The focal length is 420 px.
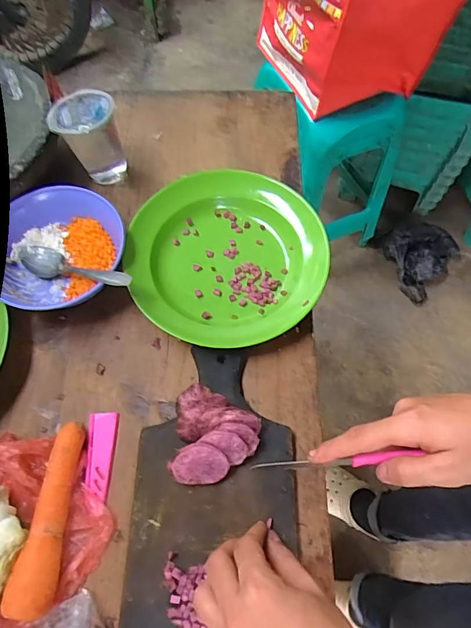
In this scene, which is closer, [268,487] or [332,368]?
[268,487]

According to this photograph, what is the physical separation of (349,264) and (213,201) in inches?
44.82

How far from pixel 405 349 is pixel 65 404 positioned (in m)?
1.20

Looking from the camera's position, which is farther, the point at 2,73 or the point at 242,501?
the point at 2,73

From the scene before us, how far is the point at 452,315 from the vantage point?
1436 mm

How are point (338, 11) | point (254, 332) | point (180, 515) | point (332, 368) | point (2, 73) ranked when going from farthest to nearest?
point (332, 368) > point (338, 11) > point (2, 73) > point (254, 332) > point (180, 515)

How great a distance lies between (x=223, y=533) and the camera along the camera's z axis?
1.174ft

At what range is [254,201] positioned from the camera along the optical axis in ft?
1.64

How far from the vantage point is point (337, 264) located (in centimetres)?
154.6

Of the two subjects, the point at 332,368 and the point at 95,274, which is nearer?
the point at 95,274

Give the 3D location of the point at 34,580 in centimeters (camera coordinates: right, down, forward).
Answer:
(-15.5, 20.5, 32.5)

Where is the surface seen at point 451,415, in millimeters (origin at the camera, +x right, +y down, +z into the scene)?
(157, 74, 307)

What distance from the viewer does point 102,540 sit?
36.2cm

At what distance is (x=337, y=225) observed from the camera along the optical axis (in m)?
1.43

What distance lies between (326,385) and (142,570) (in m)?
1.03

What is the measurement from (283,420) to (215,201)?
27.0cm

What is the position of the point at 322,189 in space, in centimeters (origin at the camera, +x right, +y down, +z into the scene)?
(23.9, -34.3, 116.3)

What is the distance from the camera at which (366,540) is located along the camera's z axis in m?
1.11

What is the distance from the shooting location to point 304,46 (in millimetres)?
955

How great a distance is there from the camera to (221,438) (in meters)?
0.36

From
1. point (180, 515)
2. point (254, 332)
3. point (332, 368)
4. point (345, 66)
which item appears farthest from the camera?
point (332, 368)

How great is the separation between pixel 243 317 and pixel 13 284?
0.859ft
